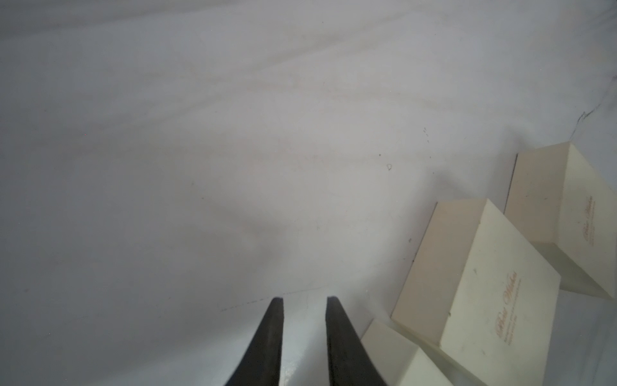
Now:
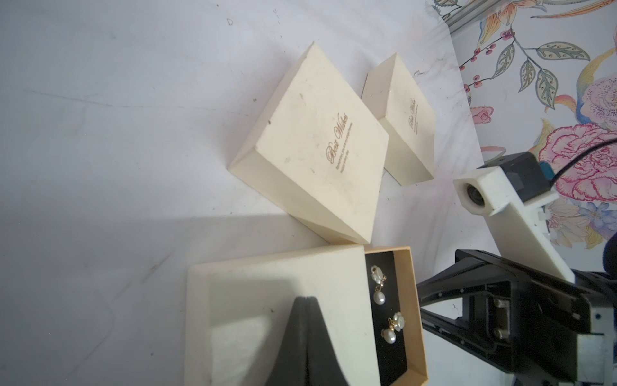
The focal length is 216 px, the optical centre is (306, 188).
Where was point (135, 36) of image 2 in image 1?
[329, 219]
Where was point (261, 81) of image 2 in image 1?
[414, 218]
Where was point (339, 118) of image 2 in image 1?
[509, 279]
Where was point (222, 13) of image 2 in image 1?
[384, 160]
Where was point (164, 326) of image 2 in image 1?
out of view
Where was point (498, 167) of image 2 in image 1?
out of view
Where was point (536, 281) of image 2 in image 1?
out of view
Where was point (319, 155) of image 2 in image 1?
[490, 331]
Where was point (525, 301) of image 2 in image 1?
out of view
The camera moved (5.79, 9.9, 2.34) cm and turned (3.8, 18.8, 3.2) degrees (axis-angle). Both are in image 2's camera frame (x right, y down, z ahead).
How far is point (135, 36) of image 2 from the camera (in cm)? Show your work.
In image 1: (329, 219)
Lens distortion: small, but non-square pixels can throw off triangulation
Depth: about 10.8 cm
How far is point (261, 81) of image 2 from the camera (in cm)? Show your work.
In image 1: (414, 218)
Lens distortion: small, but non-square pixels can throw off triangulation
Depth: about 15.2 cm
